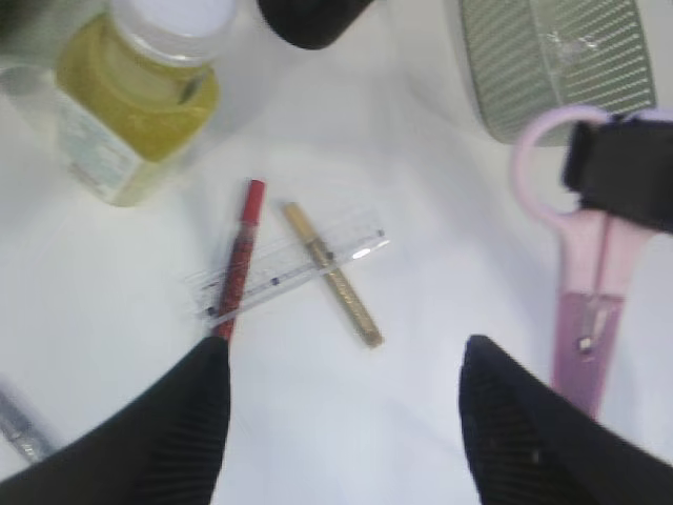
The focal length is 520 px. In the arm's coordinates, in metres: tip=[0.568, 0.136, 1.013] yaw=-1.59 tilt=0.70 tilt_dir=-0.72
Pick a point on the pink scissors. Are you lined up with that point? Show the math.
Pink scissors: at (604, 244)
Where the gripper would land if lowered straight down: (160, 333)
Gap right in the image ≈ 0.170 m
Gap up in the image ≈ 0.047 m
Image right, in the arm's axes = (cos(yaw), sin(yaw)) = (cos(-1.59), sin(-1.59)) = (-0.019, -1.000)
Image up, in the arm's axes = (-sin(yaw), cos(yaw)) = (1.000, -0.019)
Move = gap right * image right + gap up * image up = 0.170 * (-0.019, -1.000) + 0.047 * (1.000, -0.019) = (0.044, -0.171) m
New position = tip + move = (0.568, 0.136) + (0.044, -0.171) = (0.612, -0.035) m
Length of the move = sqrt(0.044^2 + (-0.171)^2) = 0.177 m
Lined up (within 0.02 m)? 0.177 >= 0.02, so no
